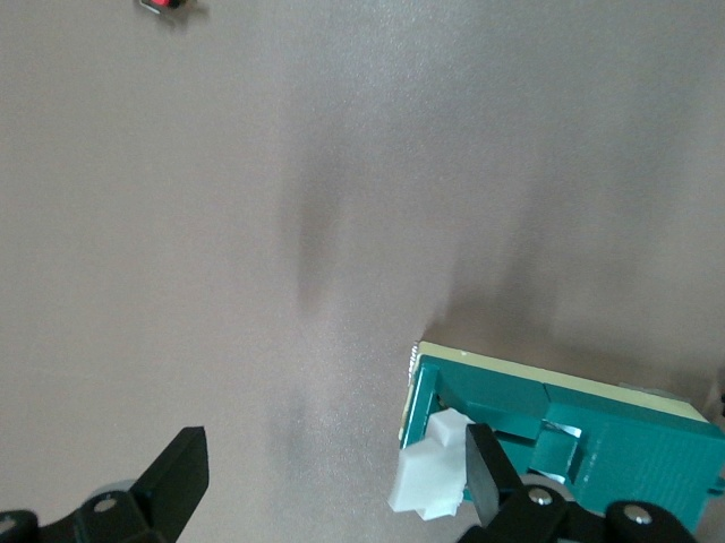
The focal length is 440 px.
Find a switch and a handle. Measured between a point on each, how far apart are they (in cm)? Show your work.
Switch: pixel (557, 450), depth ≈ 16.3 cm
Handle: pixel (429, 464), depth ≈ 15.0 cm
Offset across the image ≈ 5.0 cm
Depth offset = 16.3 - 15.0 = 1.3 cm
Straight-line distance = √(offset across the image² + depth offset²) = √(5.0² + 1.3²) = 5.2 cm
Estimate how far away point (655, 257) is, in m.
0.178
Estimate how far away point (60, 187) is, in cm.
21.7
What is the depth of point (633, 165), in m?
0.172
